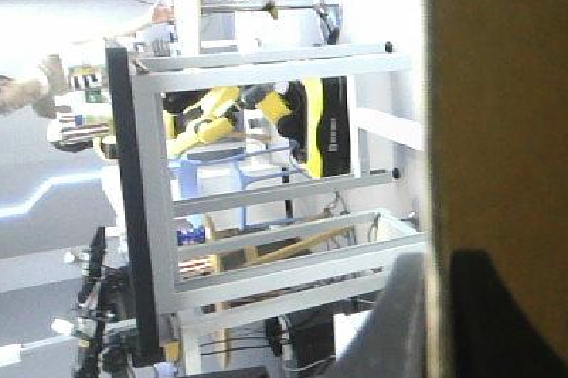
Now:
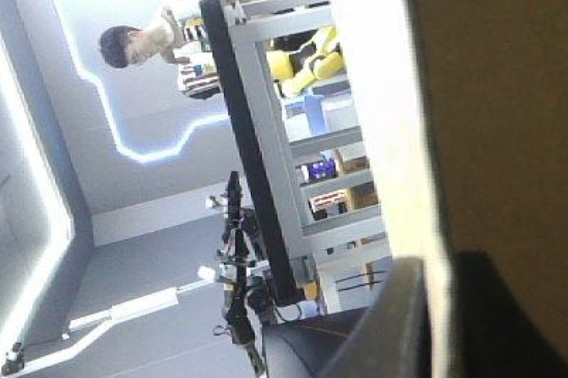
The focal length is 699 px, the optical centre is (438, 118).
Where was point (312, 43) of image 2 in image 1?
[198, 106]
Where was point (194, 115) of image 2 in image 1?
[53, 172]
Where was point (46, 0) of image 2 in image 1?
out of view
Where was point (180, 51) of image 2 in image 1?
[62, 99]
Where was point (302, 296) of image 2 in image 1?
[162, 356]
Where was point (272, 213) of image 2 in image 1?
[147, 265]
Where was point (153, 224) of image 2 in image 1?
out of view
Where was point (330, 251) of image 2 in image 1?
[205, 308]
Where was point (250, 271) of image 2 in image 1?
[109, 327]
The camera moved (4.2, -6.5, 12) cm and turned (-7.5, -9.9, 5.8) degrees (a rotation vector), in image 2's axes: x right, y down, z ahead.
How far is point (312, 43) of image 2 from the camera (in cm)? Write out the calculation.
Match in image 1: (198, 106)
Lens distortion: small
Without the rotation = (198, 106) rotated by (7.5, 9.9, -5.8) degrees = (321, 34)
Shift in x = 321 − 312 = 9 px, too small to triangulate
Estimated depth ≈ 413.4 cm
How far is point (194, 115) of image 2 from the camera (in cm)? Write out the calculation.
Match in image 1: (53, 172)
Lens distortion: small
Without the rotation = (53, 172) rotated by (7.5, 9.9, -5.8) degrees = (202, 110)
Shift in x = 202 − 194 = 8 px, too small to triangulate
Estimated depth ≈ 644.4 cm
